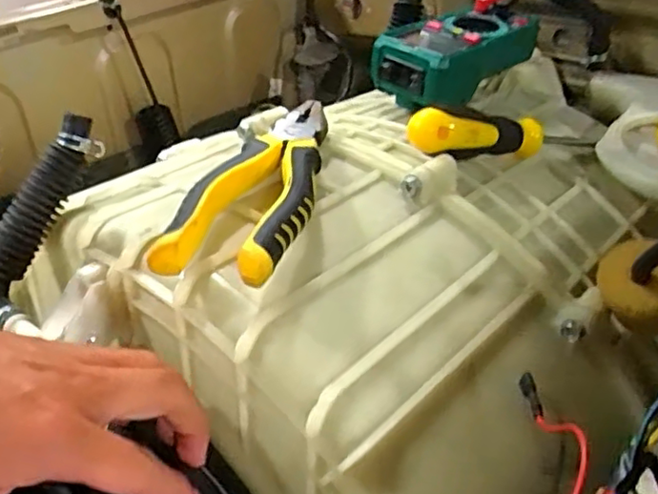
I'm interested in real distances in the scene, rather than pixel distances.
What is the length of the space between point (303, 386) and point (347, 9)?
52.8cm

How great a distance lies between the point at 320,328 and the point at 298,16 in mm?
552

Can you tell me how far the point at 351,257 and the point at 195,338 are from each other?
0.084 m

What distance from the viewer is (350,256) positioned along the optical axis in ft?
1.038

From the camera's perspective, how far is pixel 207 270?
29.6 centimetres

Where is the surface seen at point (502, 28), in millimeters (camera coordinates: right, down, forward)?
(131, -166, 486)

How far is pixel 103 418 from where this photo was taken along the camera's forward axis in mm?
252

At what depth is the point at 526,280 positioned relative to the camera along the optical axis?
0.342 m

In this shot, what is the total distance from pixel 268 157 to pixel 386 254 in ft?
0.280

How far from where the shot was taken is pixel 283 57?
0.754 m

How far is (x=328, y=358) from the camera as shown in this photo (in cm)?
27.4

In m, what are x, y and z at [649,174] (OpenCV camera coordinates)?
(0.205, -0.046, 0.409)

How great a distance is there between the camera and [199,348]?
0.292 m

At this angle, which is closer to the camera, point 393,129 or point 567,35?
point 393,129

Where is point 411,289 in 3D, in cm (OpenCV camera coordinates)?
(4.0, 2.1, 31.3)

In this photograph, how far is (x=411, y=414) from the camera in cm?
26.8

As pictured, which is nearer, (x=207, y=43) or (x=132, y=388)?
(x=132, y=388)

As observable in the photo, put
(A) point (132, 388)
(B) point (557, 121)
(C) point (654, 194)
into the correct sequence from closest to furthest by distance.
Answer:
(A) point (132, 388) → (C) point (654, 194) → (B) point (557, 121)

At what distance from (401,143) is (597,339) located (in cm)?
16.8

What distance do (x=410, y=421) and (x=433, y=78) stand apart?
26.6cm

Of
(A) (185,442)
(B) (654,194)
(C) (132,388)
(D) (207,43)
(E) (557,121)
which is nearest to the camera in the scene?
(C) (132,388)

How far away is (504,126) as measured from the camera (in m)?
0.412

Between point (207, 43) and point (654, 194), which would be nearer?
point (654, 194)
